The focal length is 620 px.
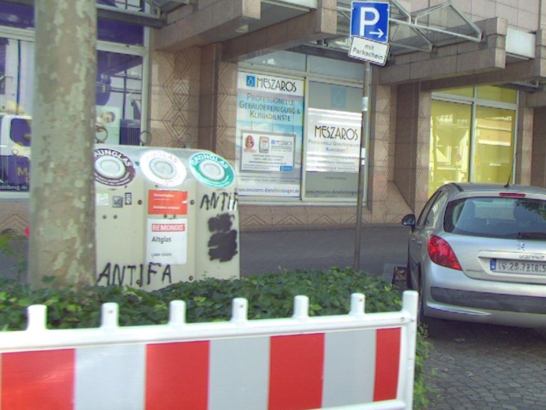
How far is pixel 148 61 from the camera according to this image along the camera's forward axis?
11.3 meters

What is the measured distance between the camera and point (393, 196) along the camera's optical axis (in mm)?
15077

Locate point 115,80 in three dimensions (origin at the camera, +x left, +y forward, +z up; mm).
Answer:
(2978, 11791, 2267)

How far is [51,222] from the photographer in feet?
8.78

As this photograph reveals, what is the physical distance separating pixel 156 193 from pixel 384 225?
897 centimetres

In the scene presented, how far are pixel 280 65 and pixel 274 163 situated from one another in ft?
6.49

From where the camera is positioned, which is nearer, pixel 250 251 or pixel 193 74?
pixel 250 251

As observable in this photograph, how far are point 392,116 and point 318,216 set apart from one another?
3.68 metres

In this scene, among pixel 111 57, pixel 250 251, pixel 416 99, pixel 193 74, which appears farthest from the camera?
pixel 416 99

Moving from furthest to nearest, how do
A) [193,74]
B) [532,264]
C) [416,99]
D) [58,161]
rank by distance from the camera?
[416,99] → [193,74] → [532,264] → [58,161]

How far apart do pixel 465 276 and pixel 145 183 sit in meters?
2.97

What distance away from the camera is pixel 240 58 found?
490 inches

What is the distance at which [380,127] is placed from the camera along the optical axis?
14.3m

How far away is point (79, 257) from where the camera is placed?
2776 millimetres

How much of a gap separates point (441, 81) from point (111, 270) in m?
10.8

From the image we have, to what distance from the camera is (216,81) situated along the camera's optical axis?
12.1 metres

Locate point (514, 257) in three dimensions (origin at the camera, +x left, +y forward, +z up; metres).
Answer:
(-2.16, 5.49, -0.44)

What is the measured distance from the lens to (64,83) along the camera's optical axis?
2686 millimetres

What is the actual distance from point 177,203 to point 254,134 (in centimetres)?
729

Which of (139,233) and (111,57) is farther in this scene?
(111,57)

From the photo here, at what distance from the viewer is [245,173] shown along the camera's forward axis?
42.0 feet

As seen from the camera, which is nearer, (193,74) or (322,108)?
(193,74)

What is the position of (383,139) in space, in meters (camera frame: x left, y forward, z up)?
(-2.62, 14.60, 1.49)
